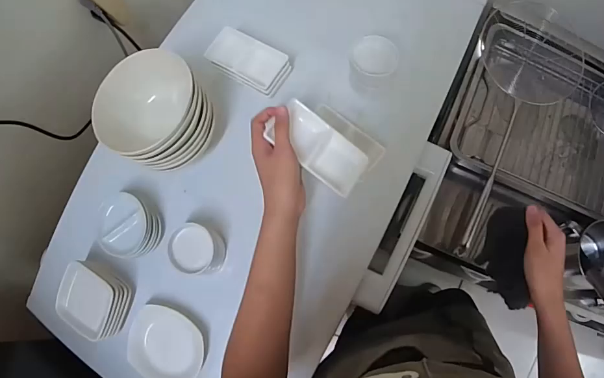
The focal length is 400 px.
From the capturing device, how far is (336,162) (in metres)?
0.49

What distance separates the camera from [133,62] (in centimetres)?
47.7

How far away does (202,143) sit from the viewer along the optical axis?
55.0 centimetres

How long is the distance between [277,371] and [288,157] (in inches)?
9.77

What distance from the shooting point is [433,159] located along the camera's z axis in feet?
1.98

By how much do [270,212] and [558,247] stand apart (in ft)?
1.12

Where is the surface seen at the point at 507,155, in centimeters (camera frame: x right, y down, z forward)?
(42.7, -6.7, 74.9)

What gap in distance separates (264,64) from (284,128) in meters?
0.18

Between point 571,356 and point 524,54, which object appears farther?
point 524,54

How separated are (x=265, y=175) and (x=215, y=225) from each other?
0.556ft

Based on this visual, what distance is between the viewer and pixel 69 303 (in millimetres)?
527

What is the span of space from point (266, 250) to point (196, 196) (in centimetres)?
21.8

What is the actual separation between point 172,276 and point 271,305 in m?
0.23

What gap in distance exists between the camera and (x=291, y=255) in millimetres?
455

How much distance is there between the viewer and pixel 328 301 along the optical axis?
0.56 meters

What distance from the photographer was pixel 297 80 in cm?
63.2

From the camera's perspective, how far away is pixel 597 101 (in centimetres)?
63.0

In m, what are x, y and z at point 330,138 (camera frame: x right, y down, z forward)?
(0.035, -0.063, 0.495)

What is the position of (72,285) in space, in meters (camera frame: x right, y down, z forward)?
(-0.357, 0.150, 0.527)
